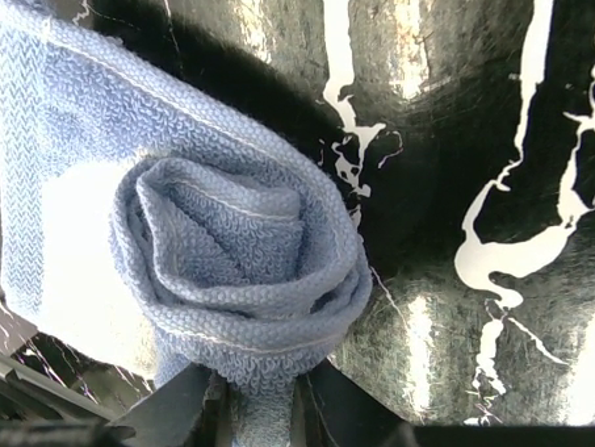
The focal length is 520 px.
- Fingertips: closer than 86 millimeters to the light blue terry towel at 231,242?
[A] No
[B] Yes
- B
